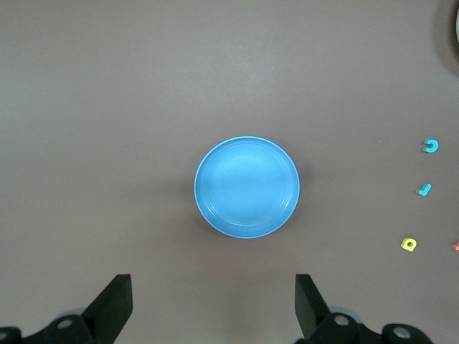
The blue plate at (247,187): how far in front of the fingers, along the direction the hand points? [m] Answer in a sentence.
The forward offset of the blue plate at (247,187) from the gripper's fingertips along the gripper's pointing direction is 0.375 meters.
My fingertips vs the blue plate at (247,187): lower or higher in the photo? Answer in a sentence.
The fingertips are lower in the photo.
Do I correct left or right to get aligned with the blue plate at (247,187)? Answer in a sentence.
To reach the blue plate at (247,187), the hand has to go right.
